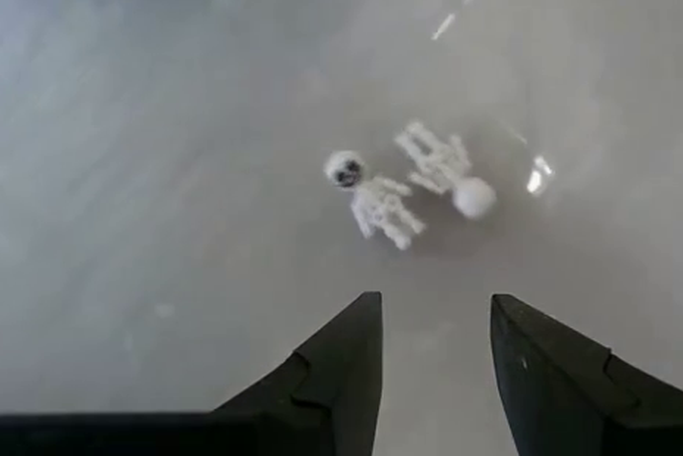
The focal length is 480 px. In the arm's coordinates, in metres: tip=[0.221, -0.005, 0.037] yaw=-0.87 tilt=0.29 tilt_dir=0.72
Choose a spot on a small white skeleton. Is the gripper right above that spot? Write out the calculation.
Small white skeleton: pixel (379, 209)
Going straight down, the gripper lands at: (428, 281)
Error right in the picture ≈ -0.015 m
Error up in the picture ≈ 0.024 m
Picture right, in the arm's axes = (cos(yaw), sin(yaw)) = (cos(-0.87), sin(-0.87)) = (0.645, -0.764)
Picture up, in the arm's axes = (-sin(yaw), cos(yaw)) = (0.764, 0.645)
Move = error right · picture right + error up · picture up = -0.015 · (0.645, -0.764) + 0.024 · (0.764, 0.645) = (0.009, 0.027) m
Goal = tip + move = (0.221, -0.005) + (0.009, 0.027) = (0.230, 0.022) m
Distance to move = √(0.009² + 0.027²) = 0.028 m
Lined up (within 0.02 m)? 0.028 ≥ 0.02, so no
